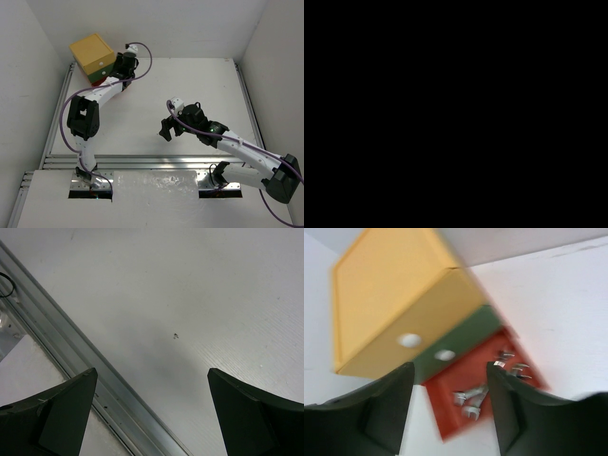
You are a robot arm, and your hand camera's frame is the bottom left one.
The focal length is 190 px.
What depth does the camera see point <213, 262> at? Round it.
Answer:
It's roughly 31cm from the lens.
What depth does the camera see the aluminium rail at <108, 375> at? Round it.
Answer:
It's roughly 33cm from the lens.
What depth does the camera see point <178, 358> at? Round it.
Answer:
It's roughly 31cm from the lens.
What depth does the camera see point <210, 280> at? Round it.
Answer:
It's roughly 31cm from the lens.
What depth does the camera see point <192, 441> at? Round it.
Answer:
It's roughly 29cm from the lens.
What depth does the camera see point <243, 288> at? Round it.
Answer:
It's roughly 30cm from the lens.
